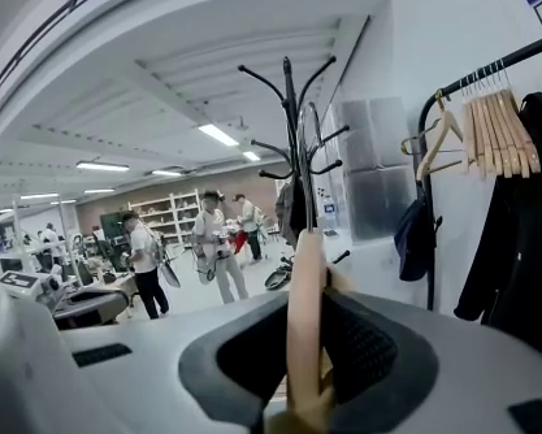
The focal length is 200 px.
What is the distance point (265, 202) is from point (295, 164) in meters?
4.728

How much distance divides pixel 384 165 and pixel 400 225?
1.025 feet

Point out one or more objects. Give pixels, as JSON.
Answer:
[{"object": "wooden hanger", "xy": [307, 313]}]

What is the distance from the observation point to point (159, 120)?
260.1 cm

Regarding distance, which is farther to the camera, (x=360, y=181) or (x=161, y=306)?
(x=161, y=306)

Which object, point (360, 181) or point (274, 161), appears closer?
point (360, 181)

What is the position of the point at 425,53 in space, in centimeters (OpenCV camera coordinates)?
(65.2, -72.2, 51.5)

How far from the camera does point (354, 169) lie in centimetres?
78.4

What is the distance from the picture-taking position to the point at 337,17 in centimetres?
102.9

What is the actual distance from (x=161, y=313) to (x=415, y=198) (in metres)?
3.614

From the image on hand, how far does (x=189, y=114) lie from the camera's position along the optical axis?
2.324 metres

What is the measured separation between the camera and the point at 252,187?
5.283 meters

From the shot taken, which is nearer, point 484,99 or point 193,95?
point 484,99

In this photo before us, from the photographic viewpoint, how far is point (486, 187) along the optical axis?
1.391 feet

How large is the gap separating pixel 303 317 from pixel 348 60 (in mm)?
2030

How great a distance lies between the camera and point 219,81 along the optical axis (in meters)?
1.952

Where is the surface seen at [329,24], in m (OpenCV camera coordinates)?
(0.394, -1.571, 1.109)

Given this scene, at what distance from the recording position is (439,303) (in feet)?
2.590
